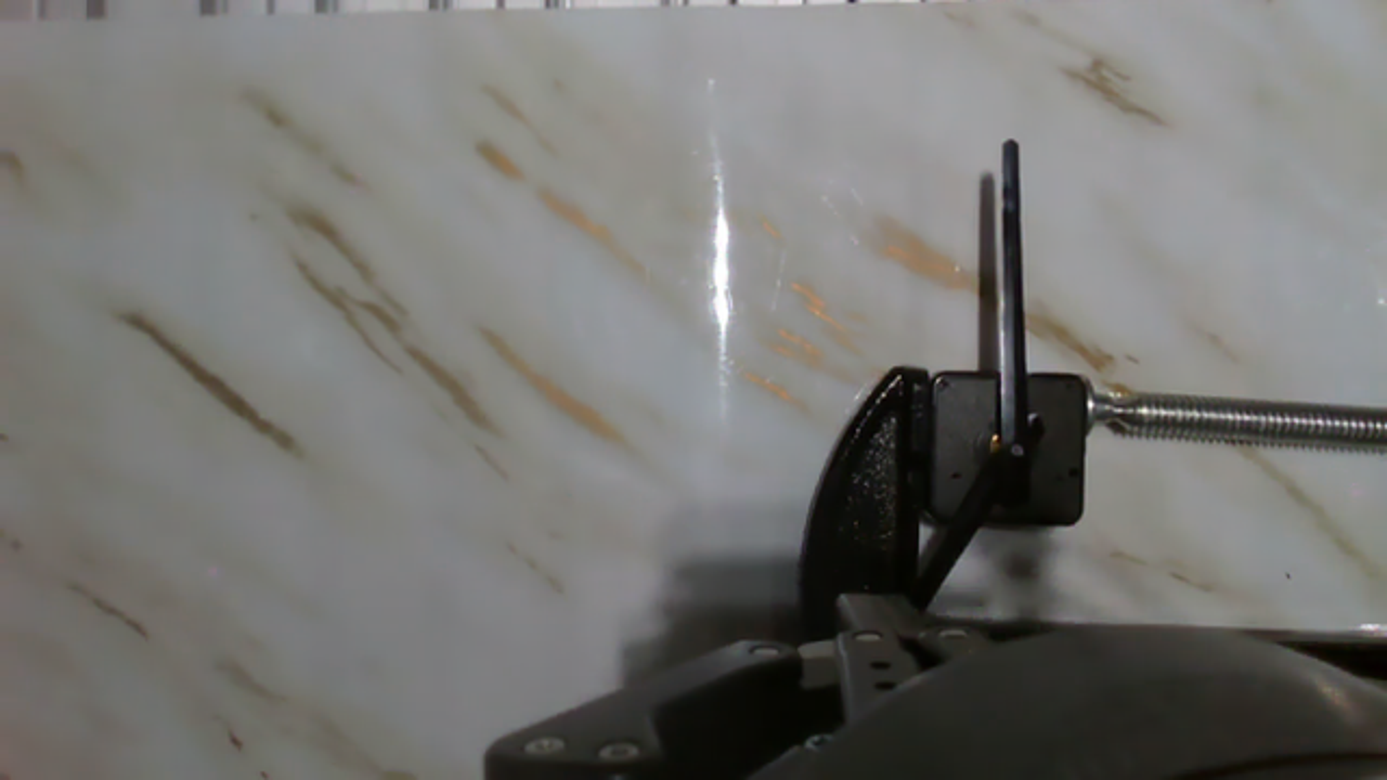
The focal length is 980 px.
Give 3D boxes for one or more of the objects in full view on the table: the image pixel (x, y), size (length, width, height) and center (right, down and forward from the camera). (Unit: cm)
black metal clamp: [928, 462]; [18.5, 8.3, 3.5]; [10.5, 1.5, 36.1] cm

